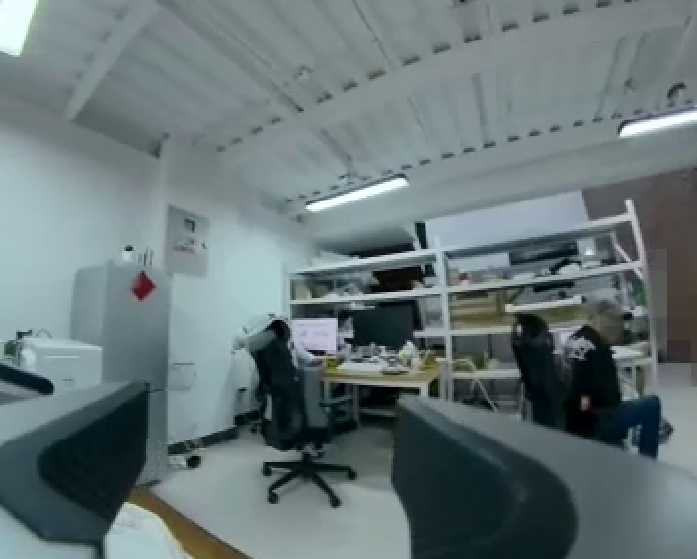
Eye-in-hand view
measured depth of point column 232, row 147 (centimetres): 249.8
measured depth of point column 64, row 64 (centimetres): 110.6
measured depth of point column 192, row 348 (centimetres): 208.5
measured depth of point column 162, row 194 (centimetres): 199.6
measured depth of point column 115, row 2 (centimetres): 91.5
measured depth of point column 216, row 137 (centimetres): 234.8
